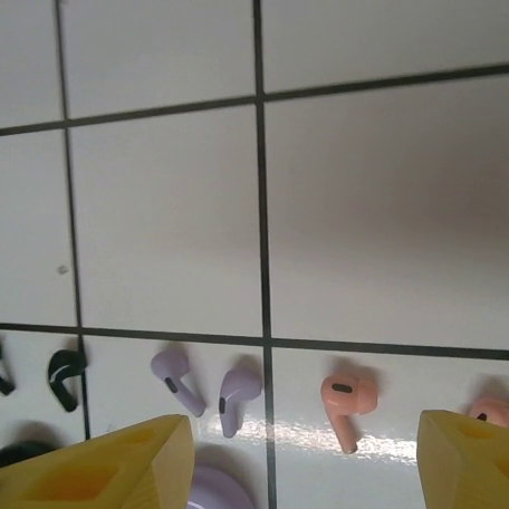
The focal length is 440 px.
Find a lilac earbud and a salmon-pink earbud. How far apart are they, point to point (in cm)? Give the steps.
Lilac earbud: at (241, 385), depth ≈ 18.4 cm
Salmon-pink earbud: at (347, 395), depth ≈ 16.6 cm
Gap across the image ≈ 4.2 cm
Depth gap = 18.4 - 16.6 = 1.8 cm
Distance = √(gap across the image² + depth gap²) = √(4.2² + 1.8²) = 4.6 cm
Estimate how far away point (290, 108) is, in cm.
17.4
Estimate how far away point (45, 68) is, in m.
0.209
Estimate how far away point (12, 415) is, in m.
0.237
